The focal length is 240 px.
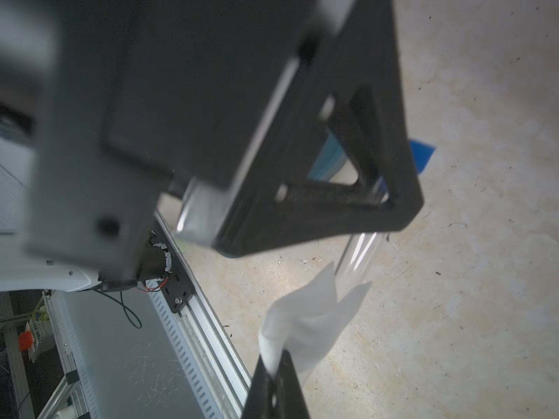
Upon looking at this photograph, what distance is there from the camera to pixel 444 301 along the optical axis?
260 millimetres

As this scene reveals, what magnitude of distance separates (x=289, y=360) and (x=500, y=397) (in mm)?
293

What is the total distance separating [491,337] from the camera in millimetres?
239

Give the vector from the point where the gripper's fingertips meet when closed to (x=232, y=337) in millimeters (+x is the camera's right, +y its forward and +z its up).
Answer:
(-79, 295, -148)

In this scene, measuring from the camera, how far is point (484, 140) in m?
0.260

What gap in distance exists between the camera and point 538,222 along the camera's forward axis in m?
0.233

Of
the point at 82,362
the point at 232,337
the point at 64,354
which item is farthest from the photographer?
the point at 64,354

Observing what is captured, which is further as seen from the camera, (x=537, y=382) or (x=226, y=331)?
(x=226, y=331)

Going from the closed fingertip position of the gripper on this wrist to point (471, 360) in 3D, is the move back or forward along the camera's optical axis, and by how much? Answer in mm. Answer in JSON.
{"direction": "forward", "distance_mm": 152}

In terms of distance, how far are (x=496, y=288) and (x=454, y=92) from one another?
0.670ft

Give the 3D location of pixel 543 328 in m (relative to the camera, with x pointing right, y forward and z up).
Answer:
(0.253, 0.223, -0.106)

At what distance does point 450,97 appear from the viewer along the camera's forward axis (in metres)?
0.278

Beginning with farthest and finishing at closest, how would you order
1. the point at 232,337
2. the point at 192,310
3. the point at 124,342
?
1. the point at 124,342
2. the point at 192,310
3. the point at 232,337

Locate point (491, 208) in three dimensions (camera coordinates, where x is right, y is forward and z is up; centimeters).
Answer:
(22.2, 25.1, 0.0)

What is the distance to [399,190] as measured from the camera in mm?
81

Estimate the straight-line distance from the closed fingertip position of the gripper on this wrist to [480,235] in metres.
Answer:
0.269

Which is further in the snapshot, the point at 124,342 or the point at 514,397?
the point at 124,342

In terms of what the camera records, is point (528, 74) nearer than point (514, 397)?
No

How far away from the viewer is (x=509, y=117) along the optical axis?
9.92 inches

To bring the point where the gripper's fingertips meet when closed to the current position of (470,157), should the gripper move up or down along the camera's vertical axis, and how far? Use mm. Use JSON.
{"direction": "up", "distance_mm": 108}

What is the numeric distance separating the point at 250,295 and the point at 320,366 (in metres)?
0.140

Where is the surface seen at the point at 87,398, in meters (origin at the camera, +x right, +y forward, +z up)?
(-0.488, 0.564, -0.449)

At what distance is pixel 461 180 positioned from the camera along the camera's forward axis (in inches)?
10.44

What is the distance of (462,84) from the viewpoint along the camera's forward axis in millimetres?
274

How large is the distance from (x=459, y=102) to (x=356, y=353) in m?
0.303

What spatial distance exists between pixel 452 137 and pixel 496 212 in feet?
0.288

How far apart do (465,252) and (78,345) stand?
2.853 feet
